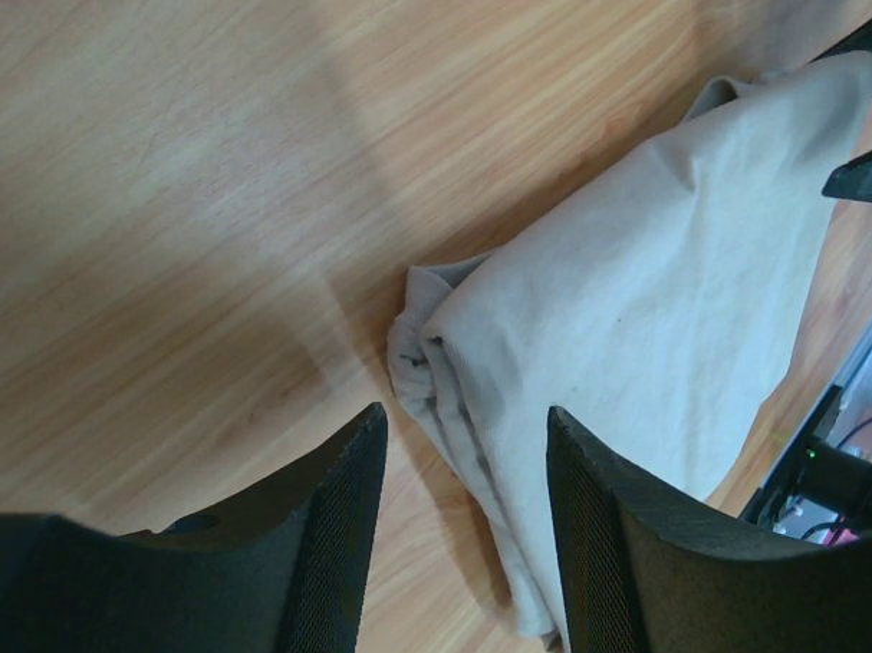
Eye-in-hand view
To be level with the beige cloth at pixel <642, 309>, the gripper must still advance 6 cm.
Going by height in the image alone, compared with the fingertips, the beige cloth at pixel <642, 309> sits higher.
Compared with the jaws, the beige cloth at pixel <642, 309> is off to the right.
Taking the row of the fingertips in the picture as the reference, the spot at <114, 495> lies below it.
